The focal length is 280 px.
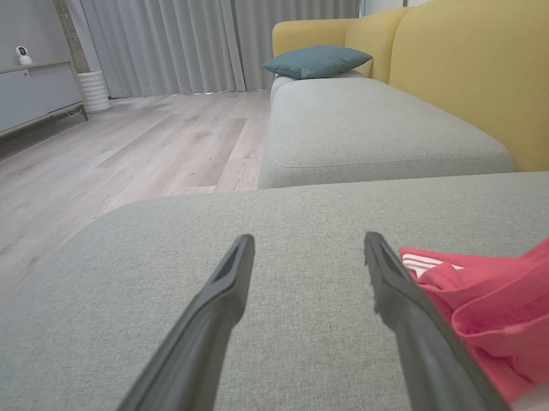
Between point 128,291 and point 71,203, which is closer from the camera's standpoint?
point 128,291

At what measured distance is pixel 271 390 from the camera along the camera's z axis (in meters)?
0.165

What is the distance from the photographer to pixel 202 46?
11.012 feet

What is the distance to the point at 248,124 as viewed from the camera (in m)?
2.151

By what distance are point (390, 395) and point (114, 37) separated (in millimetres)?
4215

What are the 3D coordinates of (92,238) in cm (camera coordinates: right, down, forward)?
(-21.9, 4.0, 36.0)

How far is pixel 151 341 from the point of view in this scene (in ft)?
0.685

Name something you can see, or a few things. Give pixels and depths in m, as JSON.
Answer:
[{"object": "teal pillow", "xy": [316, 59], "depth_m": 1.539}, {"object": "yellow backrest", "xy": [542, 85], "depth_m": 0.512}]

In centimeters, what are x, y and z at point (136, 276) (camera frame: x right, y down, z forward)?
(-13.0, 6.8, 27.6)

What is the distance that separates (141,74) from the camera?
3545mm

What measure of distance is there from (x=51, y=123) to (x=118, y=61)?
122.2 centimetres

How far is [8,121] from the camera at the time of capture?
1940mm

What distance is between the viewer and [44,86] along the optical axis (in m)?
2.244

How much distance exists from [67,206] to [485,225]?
147.6cm

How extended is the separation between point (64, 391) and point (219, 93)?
3.635 m

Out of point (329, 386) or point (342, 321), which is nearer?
point (329, 386)

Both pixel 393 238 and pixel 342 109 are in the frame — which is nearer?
pixel 393 238

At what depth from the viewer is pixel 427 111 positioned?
766 mm
